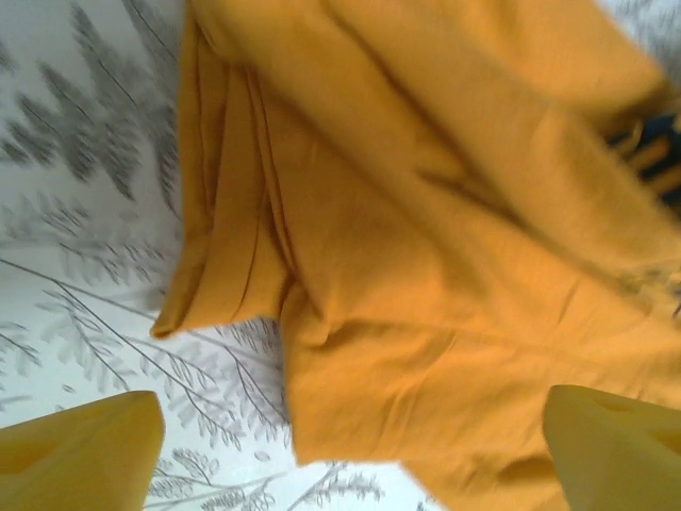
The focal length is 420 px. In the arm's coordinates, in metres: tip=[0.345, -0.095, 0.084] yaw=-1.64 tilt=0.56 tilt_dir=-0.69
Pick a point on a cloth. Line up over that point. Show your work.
Cloth: pixel (426, 265)
Going straight down, the gripper lands at: (298, 355)
Error right in the image ≈ 0.046 m
Error up in the image ≈ 0.030 m
Image right, in the arm's axes = (cos(yaw), sin(yaw)) = (cos(-1.64), sin(-1.64)) = (-0.069, -0.998)
Image up, in the arm's axes = (-sin(yaw), cos(yaw)) = (0.998, -0.069)
Move = error right * image right + error up * image up = 0.046 * (-0.069, -0.998) + 0.030 * (0.998, -0.069) = (0.027, -0.048) m
New position = tip + move = (0.345, -0.095) + (0.027, -0.048) = (0.372, -0.143) m
Distance to move = sqrt(0.027^2 + (-0.048)^2) = 0.055 m
Lined up already (within 0.02 m)? 0.055 >= 0.02, so no
